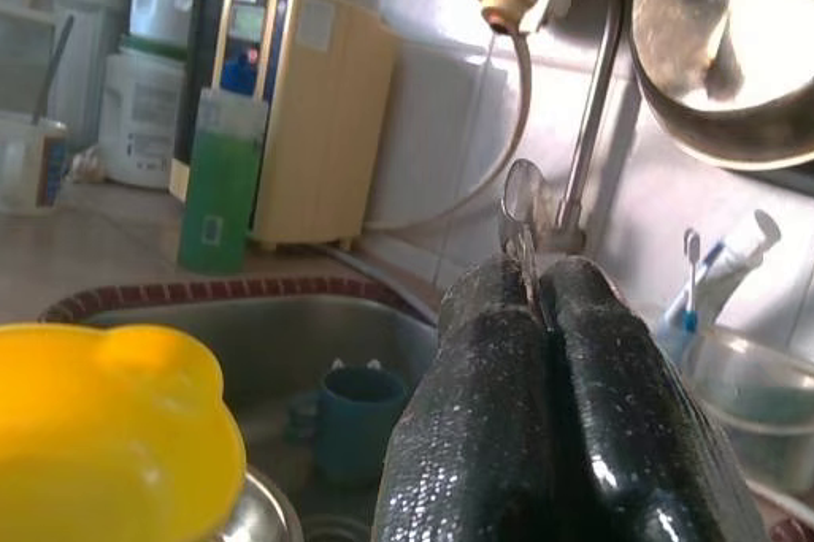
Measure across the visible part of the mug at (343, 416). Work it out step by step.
Actual size: about 10.7 cm
Endpoints: (322, 473), (362, 366)
Size in pixels = sqrt((362 - 322)^2 + (473 - 366)^2) = 114 px
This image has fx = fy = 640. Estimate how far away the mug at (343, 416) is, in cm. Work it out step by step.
Distance = focal length * actual size / size in pixels = 640 * 10.7 / 114 = 60.1 cm
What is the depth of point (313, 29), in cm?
66.8
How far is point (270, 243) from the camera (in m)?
0.718
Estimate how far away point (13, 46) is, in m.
0.796
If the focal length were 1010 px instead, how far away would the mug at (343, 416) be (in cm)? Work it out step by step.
Distance = focal length * actual size / size in pixels = 1010 * 10.7 / 114 = 94.8 cm
